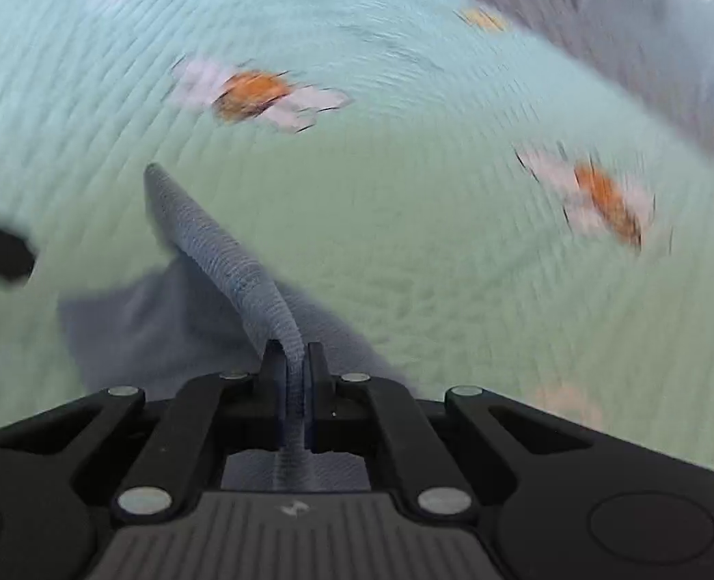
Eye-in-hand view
How far is the blue-grey garment at x=221, y=258 from me, looking through this camera? Tell me briefly.
Answer: Depth: 0.167 m.
What distance is pixel x=429, y=107 from the camera at? Tell me briefly.
Answer: Depth: 0.454 m.
How far are the green quilt at x=433, y=224 and the blue-grey garment at x=221, y=258 from each other? Tell me briefly.
Answer: Roughly 0.200 m.
